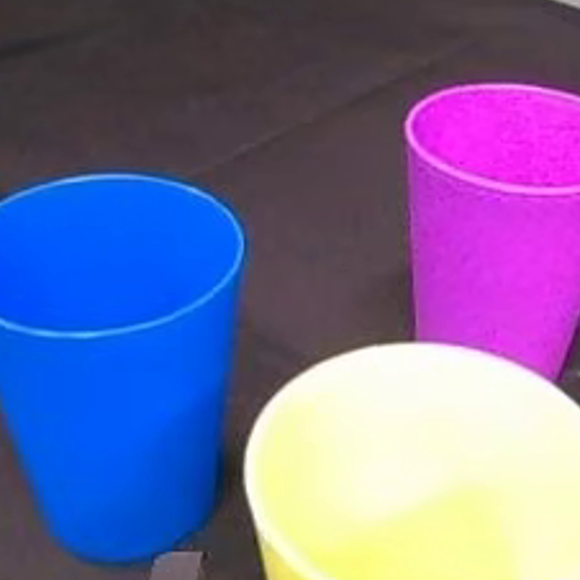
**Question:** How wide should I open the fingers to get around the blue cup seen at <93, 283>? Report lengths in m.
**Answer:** About 0.055 meters.

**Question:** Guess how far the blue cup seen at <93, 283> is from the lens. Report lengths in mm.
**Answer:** About 260 millimeters.

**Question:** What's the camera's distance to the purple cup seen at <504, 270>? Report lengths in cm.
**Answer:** About 26.6 centimeters.

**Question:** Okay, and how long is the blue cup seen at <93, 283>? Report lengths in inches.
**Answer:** About 3.7 inches.

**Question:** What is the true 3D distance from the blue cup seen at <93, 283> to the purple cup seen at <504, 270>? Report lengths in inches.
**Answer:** About 4.2 inches.

